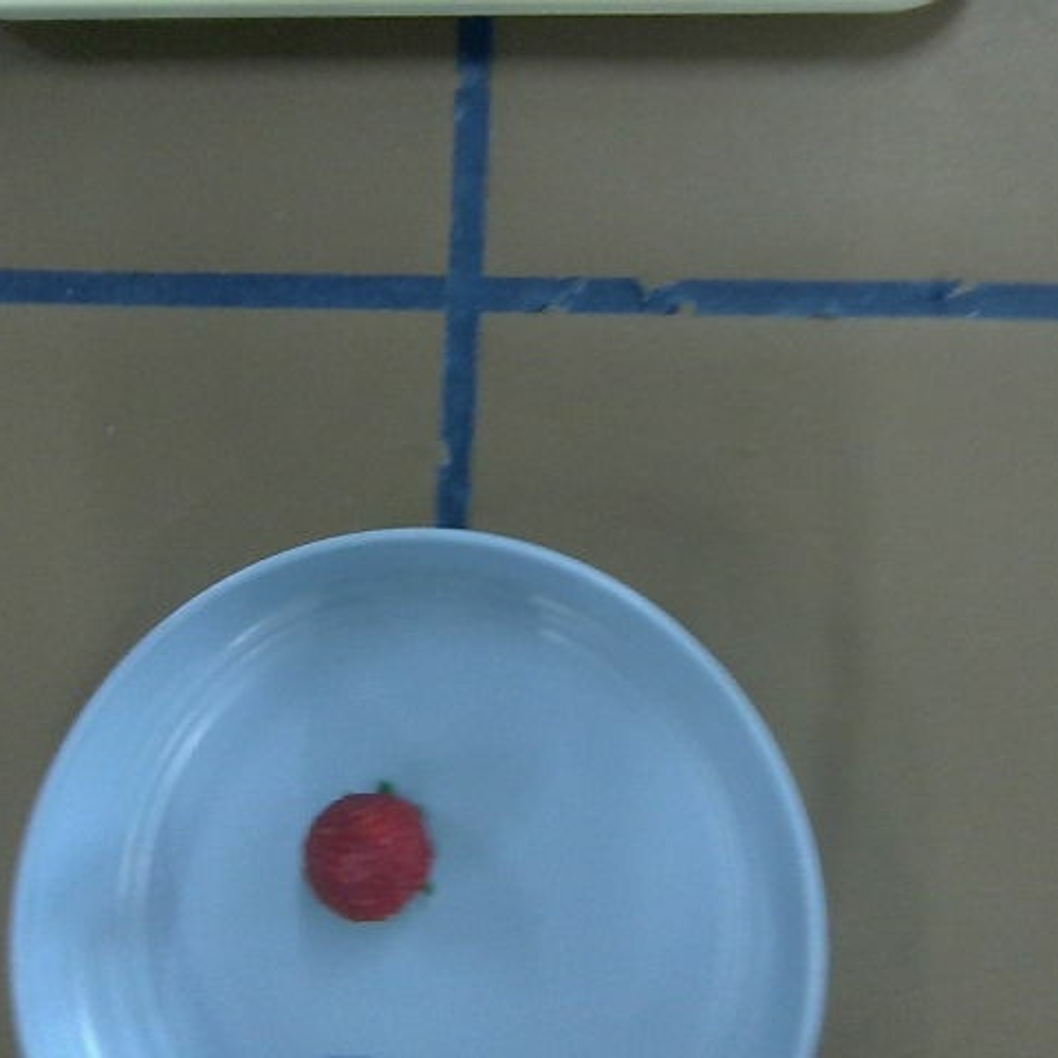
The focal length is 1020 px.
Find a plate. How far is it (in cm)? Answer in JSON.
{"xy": [627, 904], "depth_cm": 26.5}
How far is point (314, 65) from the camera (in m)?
0.288
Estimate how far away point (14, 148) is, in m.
0.293
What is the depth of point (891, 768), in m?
0.267
